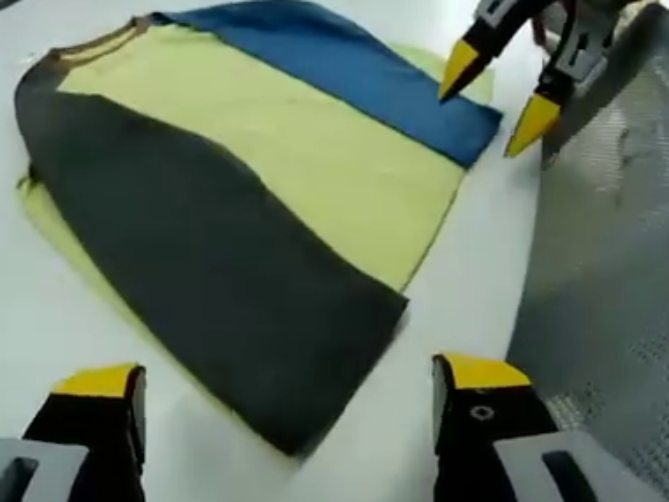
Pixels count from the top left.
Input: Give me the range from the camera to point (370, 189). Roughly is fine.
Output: about 9 in
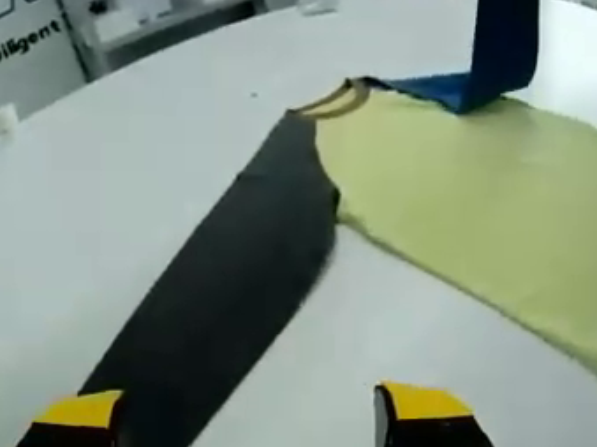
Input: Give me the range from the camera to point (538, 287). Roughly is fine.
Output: about 9 in
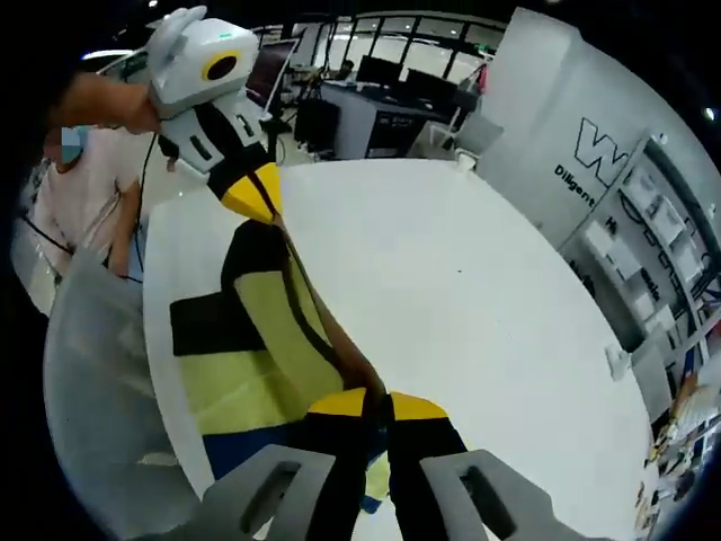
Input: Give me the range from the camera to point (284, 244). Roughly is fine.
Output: about 7 in
